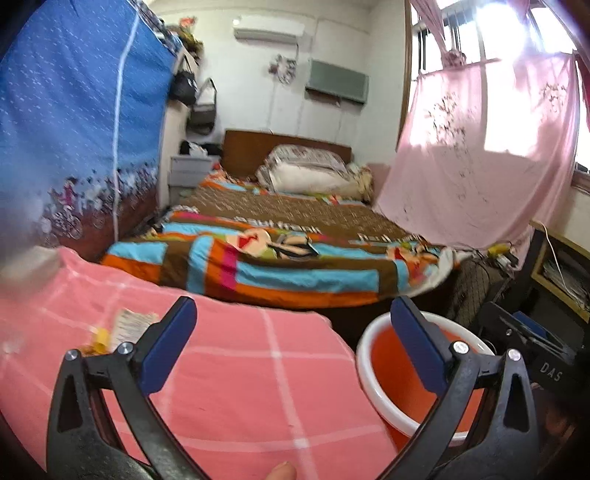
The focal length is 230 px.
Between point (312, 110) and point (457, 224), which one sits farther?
point (312, 110)

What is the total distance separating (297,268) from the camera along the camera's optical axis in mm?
590

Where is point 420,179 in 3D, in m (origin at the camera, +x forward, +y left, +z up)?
(1.306, -0.873, 0.375)

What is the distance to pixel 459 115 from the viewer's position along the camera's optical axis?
0.943m

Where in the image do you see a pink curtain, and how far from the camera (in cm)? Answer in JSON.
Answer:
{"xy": [479, 166], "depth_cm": 84.4}

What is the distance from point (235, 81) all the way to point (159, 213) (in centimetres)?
162.9

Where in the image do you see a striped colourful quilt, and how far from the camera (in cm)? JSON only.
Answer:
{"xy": [277, 259], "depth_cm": 59.3}

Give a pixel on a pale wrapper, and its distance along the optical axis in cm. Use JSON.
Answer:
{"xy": [131, 323], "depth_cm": 18.8}

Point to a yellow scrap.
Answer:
(101,338)

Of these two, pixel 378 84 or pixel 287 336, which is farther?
pixel 378 84

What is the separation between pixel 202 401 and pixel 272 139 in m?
2.368

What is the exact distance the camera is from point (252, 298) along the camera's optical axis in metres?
0.528

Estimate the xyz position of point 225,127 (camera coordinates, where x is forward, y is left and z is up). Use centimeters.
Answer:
(221.0, 70.6, 117.9)

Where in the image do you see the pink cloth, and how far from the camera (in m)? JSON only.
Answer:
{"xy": [229, 369], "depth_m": 0.181}

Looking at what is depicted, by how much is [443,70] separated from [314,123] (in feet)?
5.109

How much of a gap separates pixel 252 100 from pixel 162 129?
1.135 meters

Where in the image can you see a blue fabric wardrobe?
(74, 129)

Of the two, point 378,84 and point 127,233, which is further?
point 378,84

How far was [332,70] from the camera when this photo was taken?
202.6cm

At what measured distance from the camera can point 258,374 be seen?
18.4 cm

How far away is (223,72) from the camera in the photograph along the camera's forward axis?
1.968 m

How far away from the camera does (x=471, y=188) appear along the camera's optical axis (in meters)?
0.905

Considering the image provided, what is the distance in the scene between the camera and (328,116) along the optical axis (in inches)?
90.49
